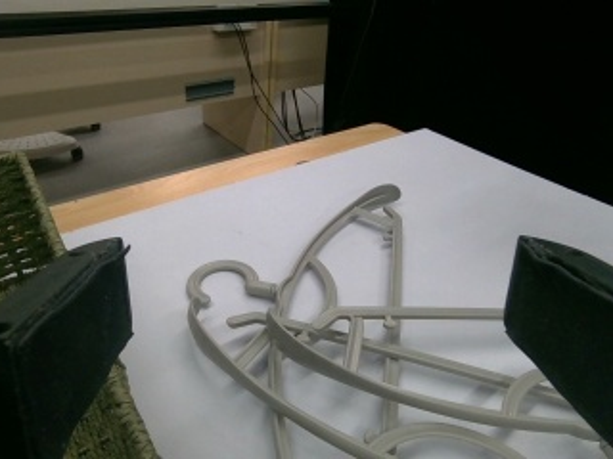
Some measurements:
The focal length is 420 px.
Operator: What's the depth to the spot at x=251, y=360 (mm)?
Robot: 310 millimeters
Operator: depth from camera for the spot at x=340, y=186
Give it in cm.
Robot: 55.1 centimeters
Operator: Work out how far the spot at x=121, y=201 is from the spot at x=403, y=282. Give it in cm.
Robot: 34.5 centimeters
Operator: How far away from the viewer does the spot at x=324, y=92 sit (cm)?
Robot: 164.9 centimeters
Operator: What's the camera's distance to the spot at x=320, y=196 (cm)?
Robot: 52.5 centimeters
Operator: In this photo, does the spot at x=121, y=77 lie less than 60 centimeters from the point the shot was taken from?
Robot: No
